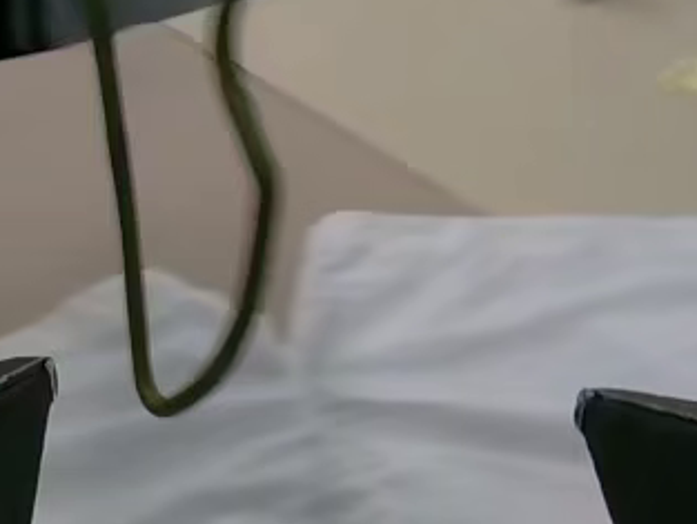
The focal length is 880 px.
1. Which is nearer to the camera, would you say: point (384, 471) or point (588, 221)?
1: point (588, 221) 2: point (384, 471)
2: point (384, 471)
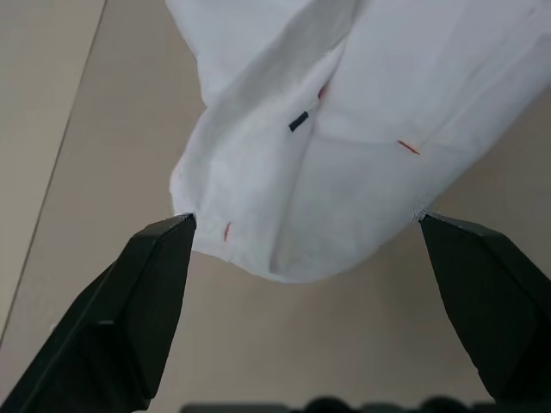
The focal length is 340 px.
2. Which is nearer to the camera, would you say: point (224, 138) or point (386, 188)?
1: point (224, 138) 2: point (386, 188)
2: point (386, 188)
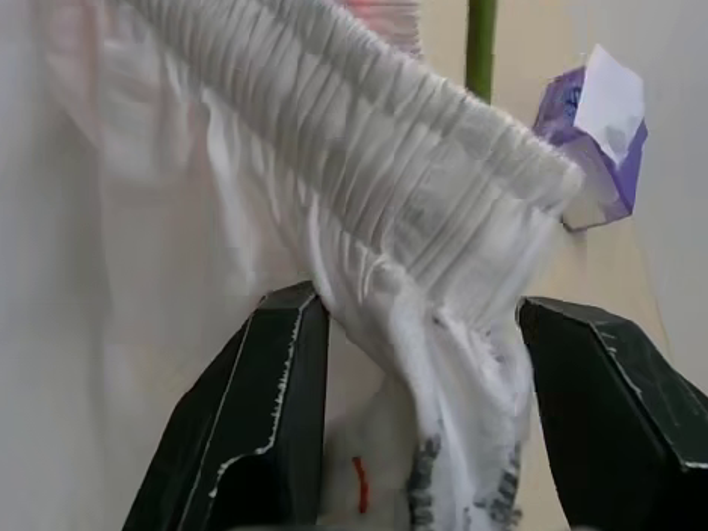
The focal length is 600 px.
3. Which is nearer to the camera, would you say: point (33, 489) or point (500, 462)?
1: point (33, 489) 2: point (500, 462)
2: point (500, 462)
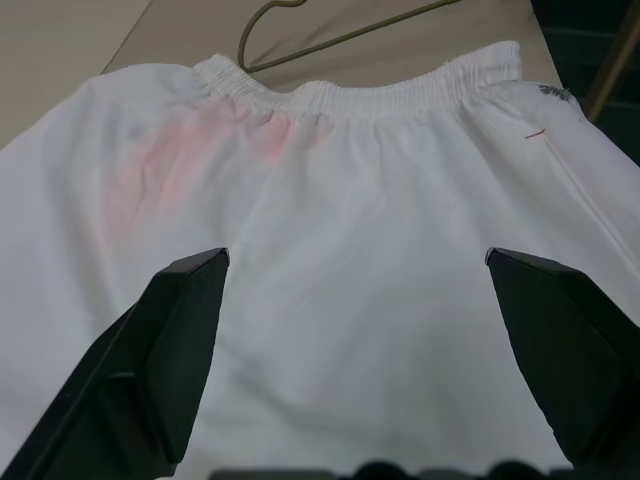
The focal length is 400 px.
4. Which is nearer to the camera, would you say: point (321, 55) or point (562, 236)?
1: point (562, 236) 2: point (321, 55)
1: point (562, 236)
